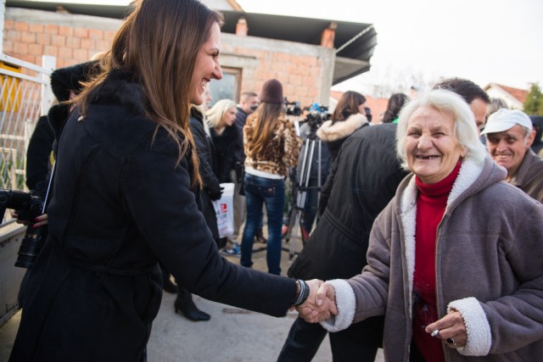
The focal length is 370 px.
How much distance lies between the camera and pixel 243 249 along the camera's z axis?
4074 mm

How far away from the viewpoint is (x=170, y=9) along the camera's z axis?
1.17 meters

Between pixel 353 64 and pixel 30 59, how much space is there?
7997 millimetres

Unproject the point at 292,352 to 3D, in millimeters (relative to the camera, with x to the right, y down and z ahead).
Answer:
(119, 980, 2096)

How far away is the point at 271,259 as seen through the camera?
400cm

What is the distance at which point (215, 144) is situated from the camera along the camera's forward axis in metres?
4.42

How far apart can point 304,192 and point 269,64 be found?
15.8 feet

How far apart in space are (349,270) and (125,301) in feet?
4.03

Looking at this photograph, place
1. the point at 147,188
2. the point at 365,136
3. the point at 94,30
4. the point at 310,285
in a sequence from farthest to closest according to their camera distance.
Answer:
the point at 94,30 > the point at 365,136 > the point at 310,285 > the point at 147,188

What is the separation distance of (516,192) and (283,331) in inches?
90.1

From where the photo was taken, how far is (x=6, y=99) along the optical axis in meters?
2.85

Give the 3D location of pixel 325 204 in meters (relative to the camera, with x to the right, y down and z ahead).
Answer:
(0.40, 0.18, 2.72)

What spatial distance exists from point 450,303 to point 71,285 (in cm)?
135

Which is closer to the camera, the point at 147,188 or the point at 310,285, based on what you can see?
the point at 147,188

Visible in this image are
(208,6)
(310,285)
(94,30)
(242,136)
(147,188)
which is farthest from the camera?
(94,30)

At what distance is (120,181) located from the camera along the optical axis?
1049 mm

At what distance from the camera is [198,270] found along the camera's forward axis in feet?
3.84

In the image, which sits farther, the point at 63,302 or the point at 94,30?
the point at 94,30

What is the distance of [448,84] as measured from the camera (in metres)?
1.95

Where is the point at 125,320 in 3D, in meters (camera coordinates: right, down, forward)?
(-0.48, 0.46, 1.21)

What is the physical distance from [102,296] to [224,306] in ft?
8.14

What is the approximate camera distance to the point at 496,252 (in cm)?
137
